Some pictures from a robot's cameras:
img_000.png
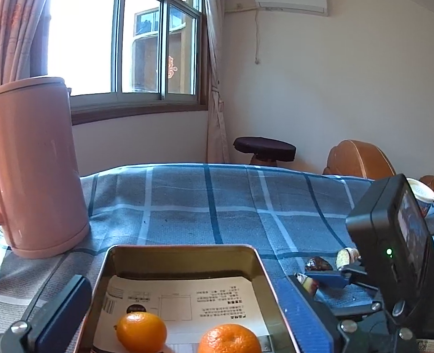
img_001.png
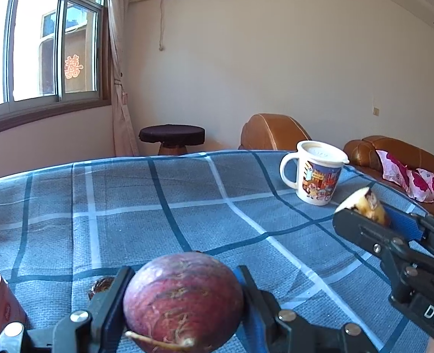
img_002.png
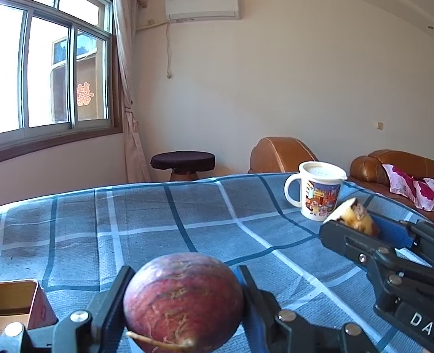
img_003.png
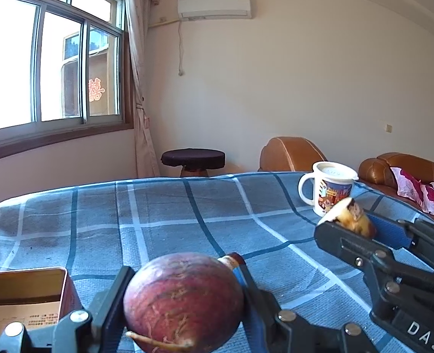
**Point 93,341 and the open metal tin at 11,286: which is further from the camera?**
The open metal tin at 11,286

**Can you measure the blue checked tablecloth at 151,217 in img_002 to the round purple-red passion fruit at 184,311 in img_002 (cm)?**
31.1 cm

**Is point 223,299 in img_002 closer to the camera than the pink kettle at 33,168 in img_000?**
Yes

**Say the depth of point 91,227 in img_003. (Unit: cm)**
31.0 cm

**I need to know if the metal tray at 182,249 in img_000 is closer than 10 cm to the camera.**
No

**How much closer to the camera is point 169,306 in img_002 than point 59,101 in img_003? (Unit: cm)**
126.9 cm

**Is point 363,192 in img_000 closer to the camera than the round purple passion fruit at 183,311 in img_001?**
No

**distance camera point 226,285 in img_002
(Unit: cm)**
8.0 cm

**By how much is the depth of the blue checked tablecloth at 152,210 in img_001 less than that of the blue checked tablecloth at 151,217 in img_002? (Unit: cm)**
5.1 cm

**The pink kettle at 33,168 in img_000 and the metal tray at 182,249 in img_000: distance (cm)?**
20.0 cm

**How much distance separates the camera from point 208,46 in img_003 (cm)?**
229.0 cm

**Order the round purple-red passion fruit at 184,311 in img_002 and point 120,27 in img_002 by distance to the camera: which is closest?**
The round purple-red passion fruit at 184,311 in img_002

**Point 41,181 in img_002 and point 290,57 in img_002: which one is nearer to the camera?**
Point 41,181 in img_002

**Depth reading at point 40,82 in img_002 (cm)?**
117.4 cm

